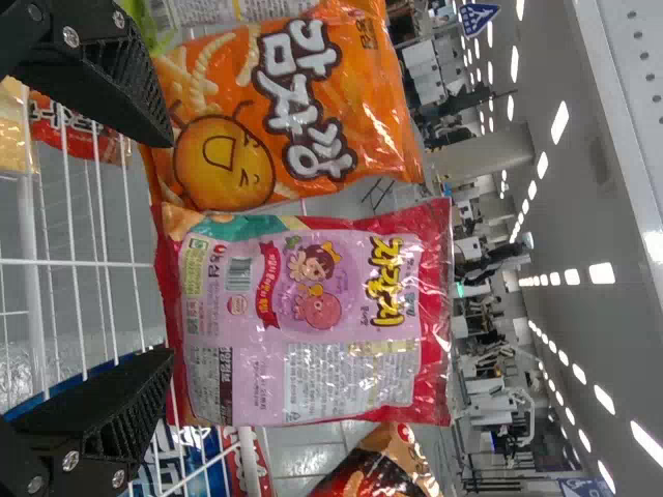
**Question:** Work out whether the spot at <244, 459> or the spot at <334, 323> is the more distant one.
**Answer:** the spot at <244, 459>

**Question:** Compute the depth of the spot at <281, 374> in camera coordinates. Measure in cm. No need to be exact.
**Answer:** approx. 29 cm

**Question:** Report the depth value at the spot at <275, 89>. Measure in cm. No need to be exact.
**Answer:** approx. 32 cm

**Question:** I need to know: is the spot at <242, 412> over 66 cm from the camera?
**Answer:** no

